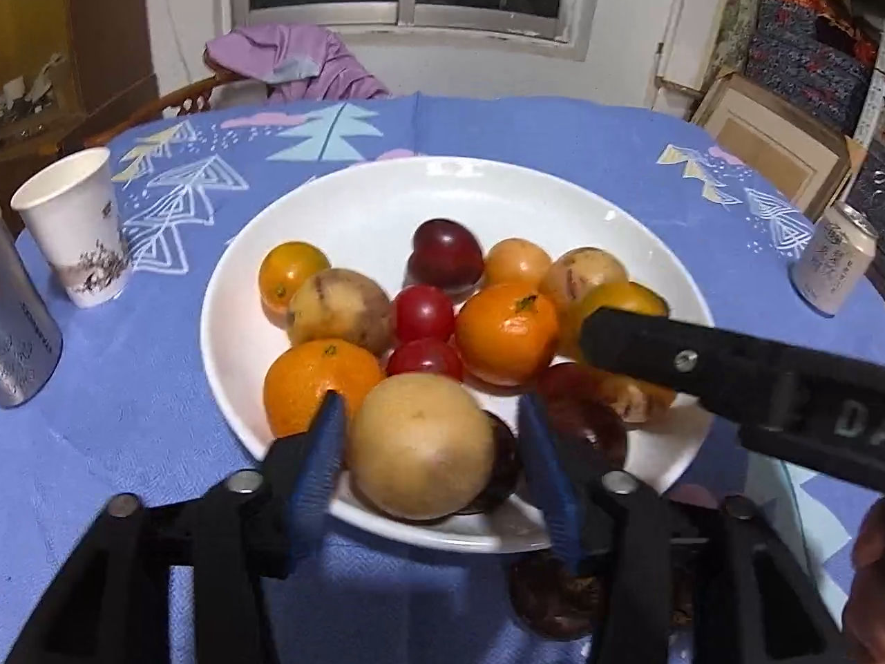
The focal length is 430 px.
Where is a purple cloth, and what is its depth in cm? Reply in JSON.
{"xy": [305, 61], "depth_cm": 84.2}
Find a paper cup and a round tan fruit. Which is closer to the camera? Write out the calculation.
Paper cup: pixel (70, 210), depth ~ 16.8 cm
Round tan fruit: pixel (420, 457), depth ~ 10.4 cm
Depths: 10.4 < 16.8
Closer: round tan fruit
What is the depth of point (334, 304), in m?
0.160
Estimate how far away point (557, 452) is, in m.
0.088
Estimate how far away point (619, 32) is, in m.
1.117
